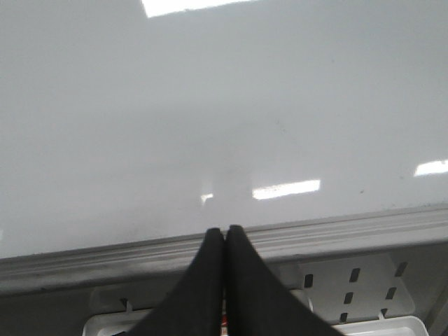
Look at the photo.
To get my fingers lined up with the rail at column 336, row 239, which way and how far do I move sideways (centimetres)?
right 5.8
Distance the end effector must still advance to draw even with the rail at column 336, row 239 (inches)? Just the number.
2.2
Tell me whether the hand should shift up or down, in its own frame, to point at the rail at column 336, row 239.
down
